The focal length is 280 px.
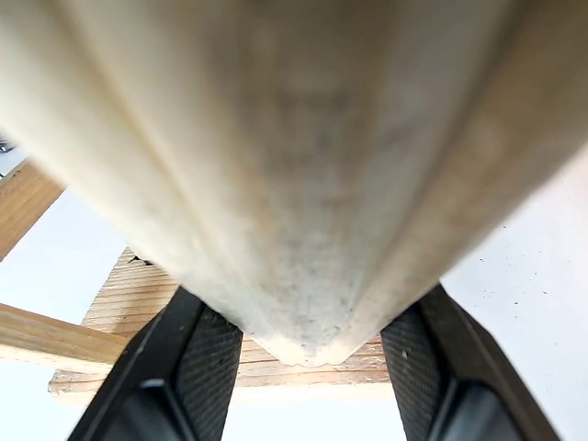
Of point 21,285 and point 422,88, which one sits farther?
point 21,285

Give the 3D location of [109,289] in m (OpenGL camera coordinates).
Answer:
(-0.120, -0.032, -0.173)

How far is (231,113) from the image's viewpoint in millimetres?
37

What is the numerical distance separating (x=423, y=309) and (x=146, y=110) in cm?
6.4

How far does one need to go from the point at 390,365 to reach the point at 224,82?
0.253 feet

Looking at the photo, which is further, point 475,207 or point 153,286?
point 153,286

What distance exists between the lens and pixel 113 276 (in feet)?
0.59

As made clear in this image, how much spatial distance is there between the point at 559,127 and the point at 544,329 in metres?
0.19

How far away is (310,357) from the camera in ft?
0.30

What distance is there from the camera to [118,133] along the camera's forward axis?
40 mm

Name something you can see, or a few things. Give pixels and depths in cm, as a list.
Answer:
- wooden stool leg [294,184]: 4.3 cm

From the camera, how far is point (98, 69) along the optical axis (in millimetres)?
35

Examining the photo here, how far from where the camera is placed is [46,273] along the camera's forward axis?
27.5cm

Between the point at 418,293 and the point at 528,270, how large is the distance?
194mm

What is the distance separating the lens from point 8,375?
210mm

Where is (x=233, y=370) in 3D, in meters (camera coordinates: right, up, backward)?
(-0.020, -0.038, -0.079)

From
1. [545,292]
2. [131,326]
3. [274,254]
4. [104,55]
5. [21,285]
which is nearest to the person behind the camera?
[104,55]

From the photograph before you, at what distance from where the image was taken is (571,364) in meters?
0.16
